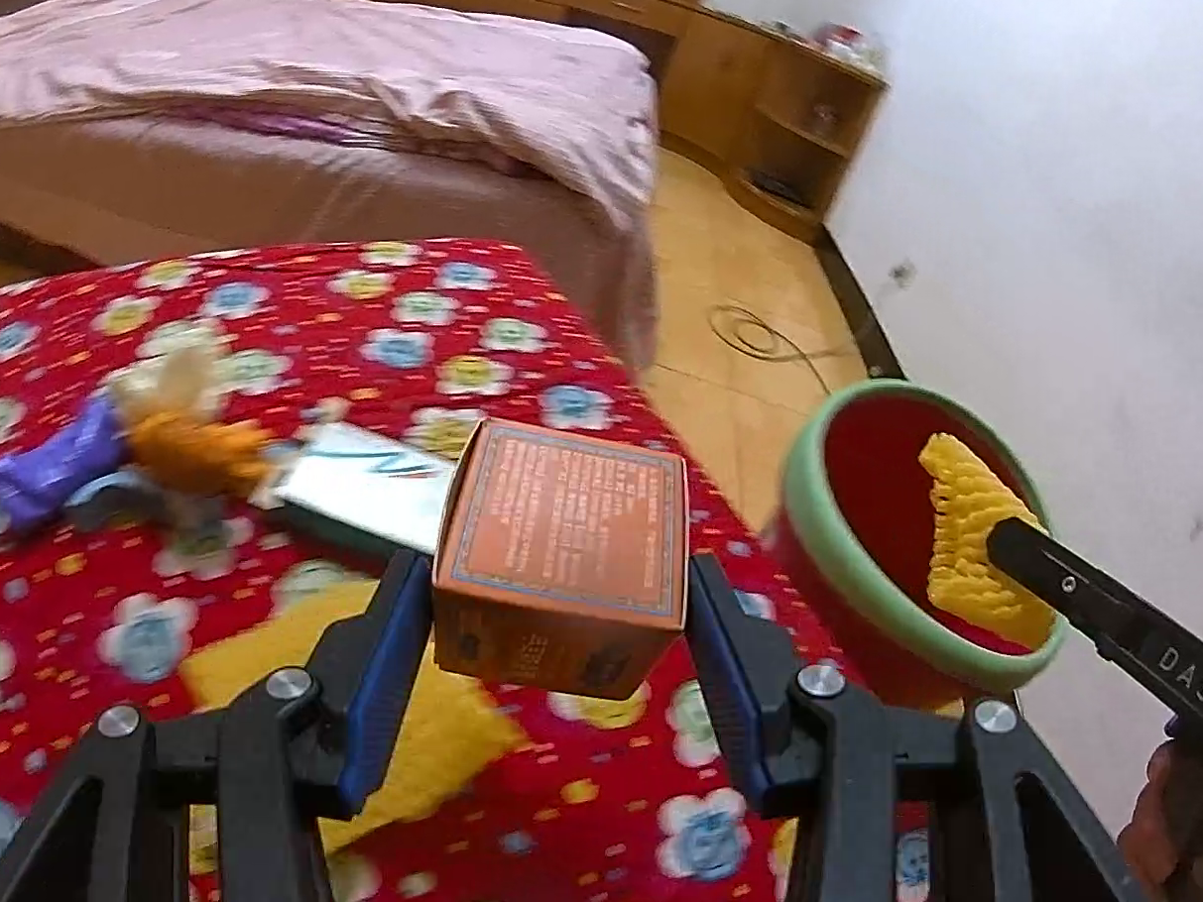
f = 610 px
Q: teleop here, will the orange cardboard box at pixel x=561, y=558 fit between the pads at 2.6 cm open? Answer in JSON.
A: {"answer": false}
Q: how far between the purple wrapper at pixel x=51, y=474 and the orange cardboard box at pixel x=561, y=558
Report lengths in centimeters. Answer in JSON.
A: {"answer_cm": 23.3}
Q: Distance from camera: which is greater, the purple wrapper at pixel x=51, y=474 or the yellow sheet at pixel x=446, y=749? Answer in JSON.
A: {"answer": "purple wrapper"}
